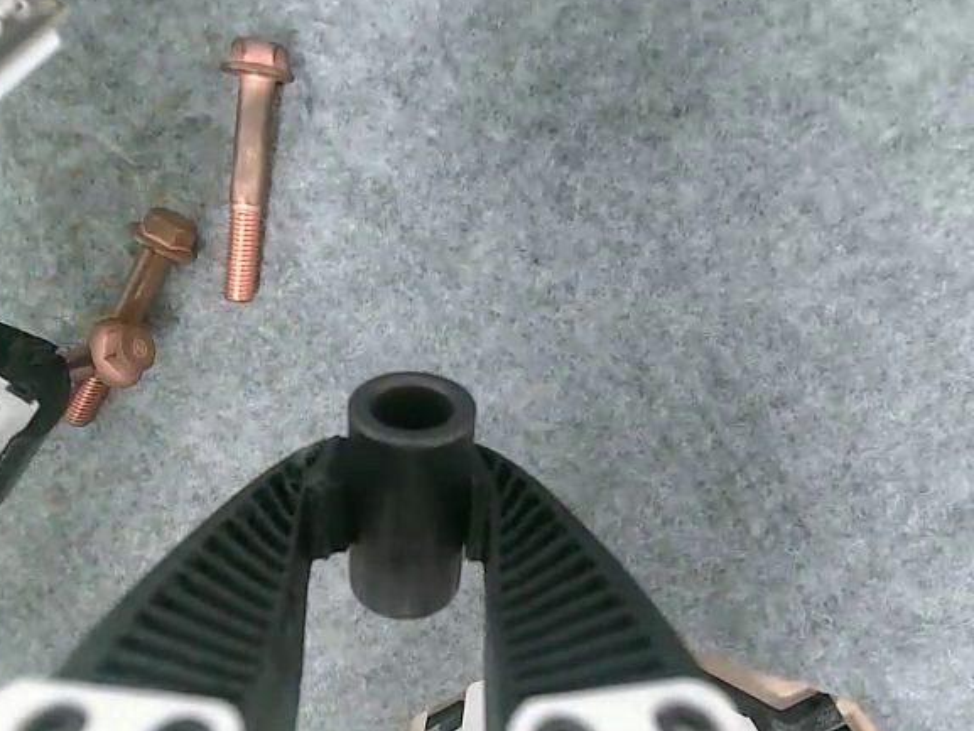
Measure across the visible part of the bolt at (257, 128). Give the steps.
Physical span ≈ 7.1 cm
Edges: (256, 39), (259, 286)
Span in the image = √((259 - 256)² + (286 - 39)²) = 247 px
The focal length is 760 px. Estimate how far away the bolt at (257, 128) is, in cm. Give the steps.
Depth = focal length · physical span / span in the image = 760 · 7.1 / 247 = 21.8 cm
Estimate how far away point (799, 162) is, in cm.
21.6
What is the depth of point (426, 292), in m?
0.231
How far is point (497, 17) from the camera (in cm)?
22.0
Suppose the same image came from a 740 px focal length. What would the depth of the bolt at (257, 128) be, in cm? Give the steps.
Depth = focal length · physical span / span in the image = 740 · 7.1 / 247 = 21.3 cm
